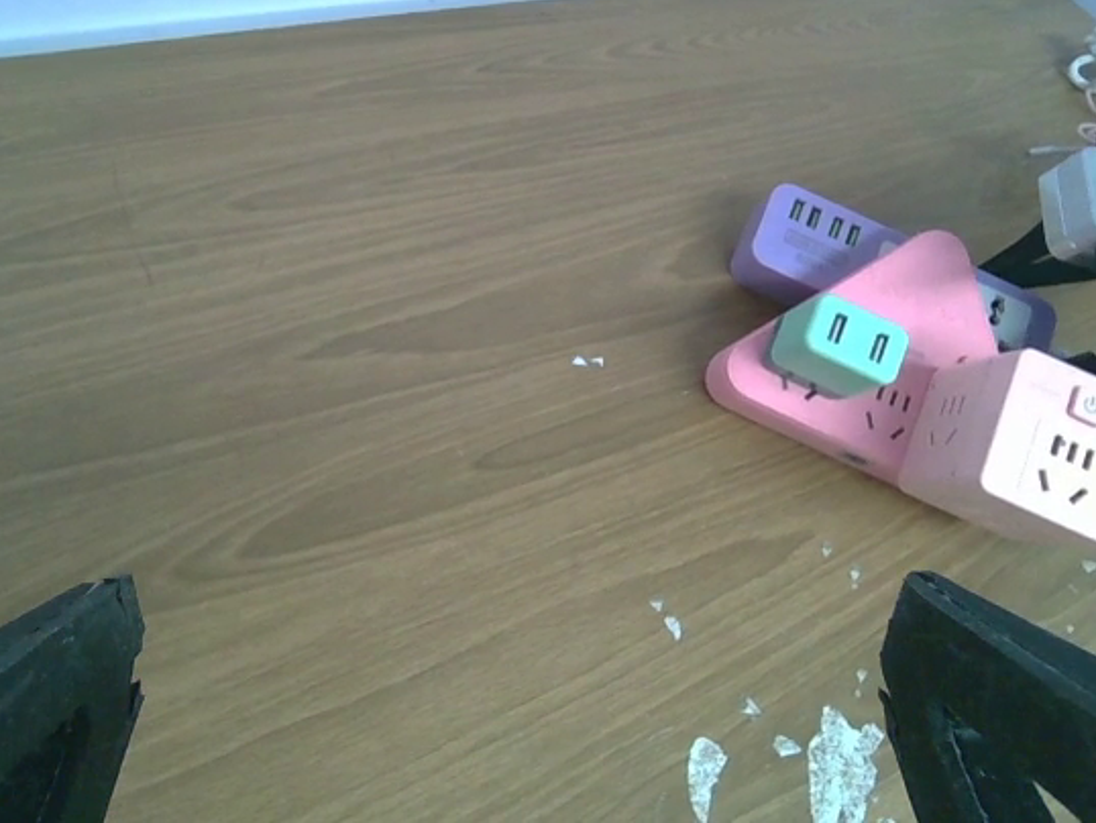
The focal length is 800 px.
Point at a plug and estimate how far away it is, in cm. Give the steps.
Position in the image: (1027, 447)
Edges: (1005, 534), (1062, 362)
Span in pixels = sqrt((1062 - 1005)**2 + (534 - 362)**2) = 181 px
Actual span ~ 7.2 cm
Depth = focal length * actual span / span in pixels = 800 * 7.2 / 181 = 31.8 cm
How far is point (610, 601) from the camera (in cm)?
31.5
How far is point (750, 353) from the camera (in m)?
0.36
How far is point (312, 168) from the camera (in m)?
0.41
